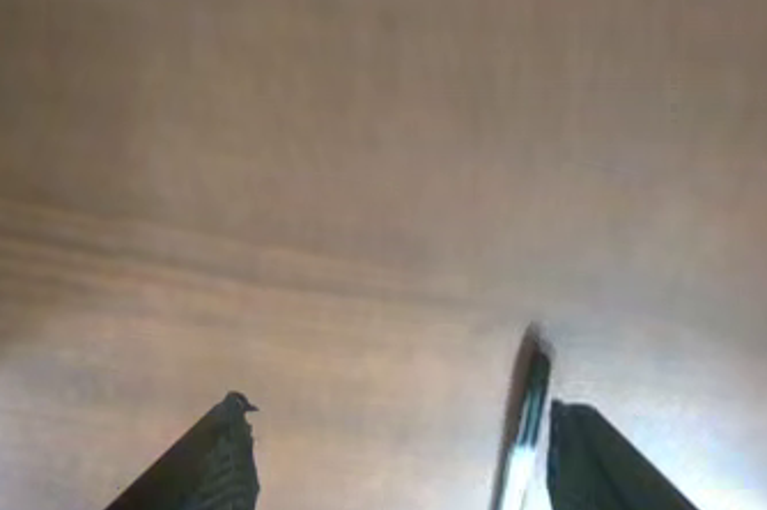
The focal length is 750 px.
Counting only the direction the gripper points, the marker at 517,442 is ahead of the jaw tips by 205 millimeters.
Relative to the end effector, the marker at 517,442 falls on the right.
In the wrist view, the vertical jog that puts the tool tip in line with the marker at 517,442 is 205 millimeters down.
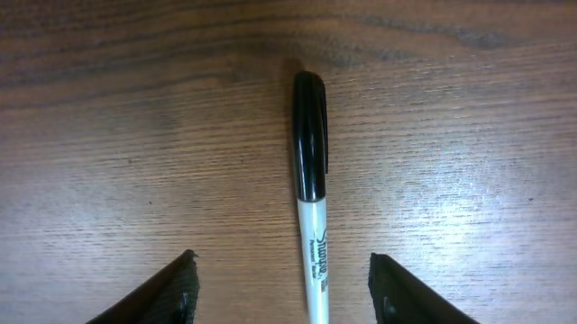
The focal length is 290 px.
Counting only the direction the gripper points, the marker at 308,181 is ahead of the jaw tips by 29 millimeters.
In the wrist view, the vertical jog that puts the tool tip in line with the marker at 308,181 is 16 millimeters up.
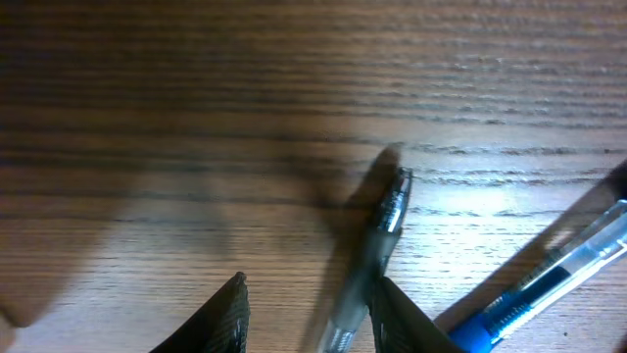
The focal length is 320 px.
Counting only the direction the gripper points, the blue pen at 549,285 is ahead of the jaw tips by 5 millimeters.
